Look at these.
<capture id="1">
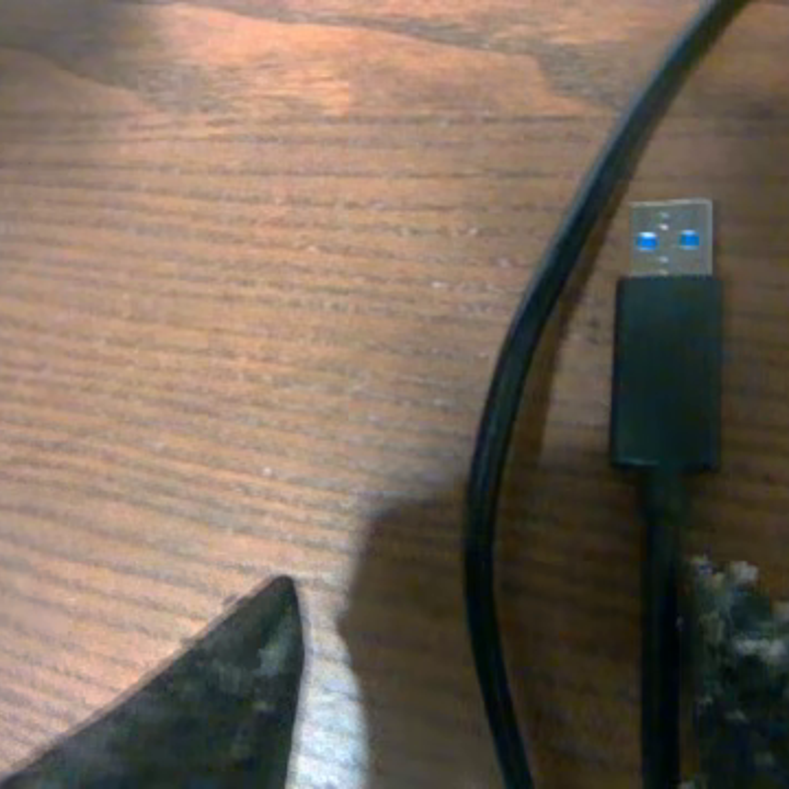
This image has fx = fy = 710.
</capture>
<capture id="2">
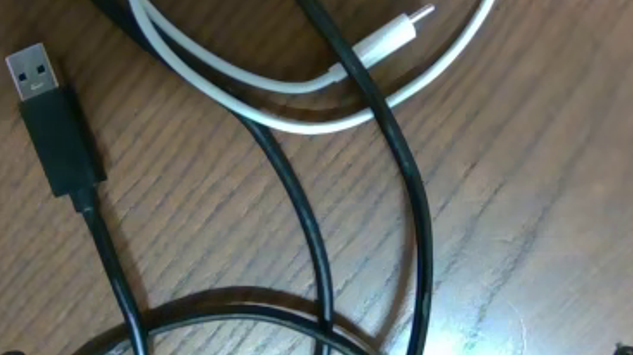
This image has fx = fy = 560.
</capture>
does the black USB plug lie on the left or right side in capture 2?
left

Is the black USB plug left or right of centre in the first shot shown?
right

